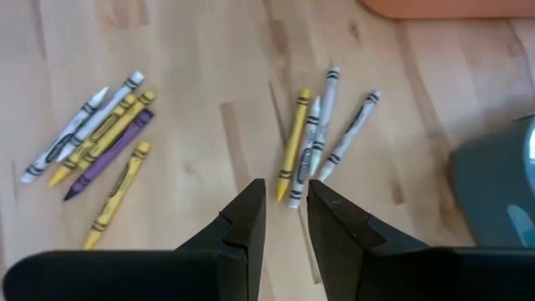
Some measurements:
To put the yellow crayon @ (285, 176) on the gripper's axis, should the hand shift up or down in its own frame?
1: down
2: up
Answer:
1: down
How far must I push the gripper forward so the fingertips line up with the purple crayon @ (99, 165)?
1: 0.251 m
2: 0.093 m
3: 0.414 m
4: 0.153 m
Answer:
2: 0.093 m
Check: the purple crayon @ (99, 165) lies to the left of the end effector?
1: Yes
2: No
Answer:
1: Yes
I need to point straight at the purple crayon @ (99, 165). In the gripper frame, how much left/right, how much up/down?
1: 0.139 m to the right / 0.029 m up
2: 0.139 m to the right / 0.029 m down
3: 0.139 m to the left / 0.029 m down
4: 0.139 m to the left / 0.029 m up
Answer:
3: 0.139 m to the left / 0.029 m down
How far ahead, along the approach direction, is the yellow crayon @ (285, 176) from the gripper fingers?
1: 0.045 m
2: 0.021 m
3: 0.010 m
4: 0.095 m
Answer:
4: 0.095 m
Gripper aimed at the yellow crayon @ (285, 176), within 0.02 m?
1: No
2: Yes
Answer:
1: No
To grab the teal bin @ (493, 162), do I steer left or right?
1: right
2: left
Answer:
1: right
